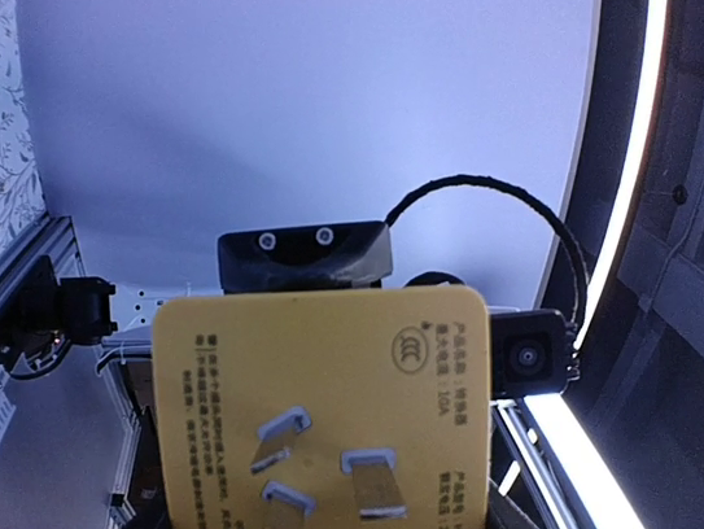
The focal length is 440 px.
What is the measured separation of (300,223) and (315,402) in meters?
0.660

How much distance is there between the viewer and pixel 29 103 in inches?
20.01

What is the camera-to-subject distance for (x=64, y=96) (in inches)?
21.35

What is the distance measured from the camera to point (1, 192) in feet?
1.462

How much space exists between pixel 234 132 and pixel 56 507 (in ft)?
2.099

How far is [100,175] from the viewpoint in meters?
0.627

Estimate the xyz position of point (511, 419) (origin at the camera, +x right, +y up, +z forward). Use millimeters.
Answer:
(267, -255, 673)

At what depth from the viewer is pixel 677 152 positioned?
6.152 ft

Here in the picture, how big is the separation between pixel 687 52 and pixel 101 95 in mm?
2575

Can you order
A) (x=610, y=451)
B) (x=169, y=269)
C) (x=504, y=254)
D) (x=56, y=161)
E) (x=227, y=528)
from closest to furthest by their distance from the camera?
(x=227, y=528) → (x=56, y=161) → (x=169, y=269) → (x=504, y=254) → (x=610, y=451)

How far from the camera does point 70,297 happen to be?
0.474 metres

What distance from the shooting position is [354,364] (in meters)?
0.072

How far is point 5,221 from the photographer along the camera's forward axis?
459mm

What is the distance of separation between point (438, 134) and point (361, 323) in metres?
0.652

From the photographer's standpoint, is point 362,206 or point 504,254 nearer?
point 362,206

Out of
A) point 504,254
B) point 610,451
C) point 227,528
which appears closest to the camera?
point 227,528

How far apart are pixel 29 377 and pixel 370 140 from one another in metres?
0.581

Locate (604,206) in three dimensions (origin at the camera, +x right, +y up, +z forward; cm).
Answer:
(154.1, 35.1, 238.8)

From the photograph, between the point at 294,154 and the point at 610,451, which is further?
the point at 610,451

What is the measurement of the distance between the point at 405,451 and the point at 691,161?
2.522 m

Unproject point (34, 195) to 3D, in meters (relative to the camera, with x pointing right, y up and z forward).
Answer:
(-0.471, 0.106, 0.536)

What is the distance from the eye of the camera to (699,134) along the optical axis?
1720 mm
